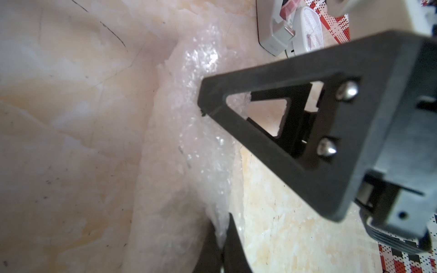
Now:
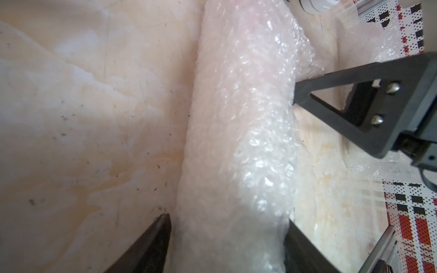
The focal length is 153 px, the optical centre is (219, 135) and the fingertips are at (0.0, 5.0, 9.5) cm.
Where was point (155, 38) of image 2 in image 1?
[142, 103]
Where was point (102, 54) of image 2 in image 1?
[91, 122]
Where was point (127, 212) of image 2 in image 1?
[94, 268]
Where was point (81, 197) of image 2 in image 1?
[52, 256]
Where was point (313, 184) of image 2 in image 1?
[293, 230]
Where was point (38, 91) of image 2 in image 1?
[30, 160]
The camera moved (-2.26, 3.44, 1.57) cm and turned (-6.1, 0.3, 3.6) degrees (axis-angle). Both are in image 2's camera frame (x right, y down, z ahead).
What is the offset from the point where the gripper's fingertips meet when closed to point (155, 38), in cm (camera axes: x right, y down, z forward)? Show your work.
Match in image 1: (142, 103)
Lens distortion: small
With the camera's turn undone = (142, 103) rotated by (6.1, -0.3, -3.6) degrees = (136, 91)
Shift in y = 91 - 38 = 53 px
Pixels from centre = 91 - 135 = -44 px
Depth = (focal length * move down - pixels from centre * move ahead) / shift = (153 * 3.44 - (-44) * 1.57) / 53 = (526.32 - (-69.08)) / 53 = 595.4 / 53 = 11.2 cm
Right of the camera: about -4.7 cm
Down from the camera: about -6.6 cm
Offset = (right, down, depth) - fingertips = (-4.7, -6.6, 11.2) - (0.0, 5.0, 9.5) = (-4.7, -11.6, 1.7) cm
Between the fingers? no
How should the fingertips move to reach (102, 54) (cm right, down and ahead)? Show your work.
Match in image 1: (91, 122)
Lens distortion: small
With the camera's turn undone = (91, 122) rotated by (6.1, -0.3, -3.6) degrees = (87, 114)
Shift in y = 114 - 54 = 60 px
Pixels from centre = 114 - 135 = -21 px
Depth = (focal length * move down - pixels from centre * move ahead) / shift = (153 * 3.44 - (-21) * 1.57) / 60 = (526.32 - (-32.97)) / 60 = 559.29 / 60 = 9.3 cm
Right of the camera: about -7.2 cm
Down from the camera: about -4.6 cm
Offset = (right, down, depth) - fingertips = (-7.2, -4.6, 9.3) - (0.0, 5.0, 9.5) = (-7.2, -9.6, -0.2) cm
Between the fingers? no
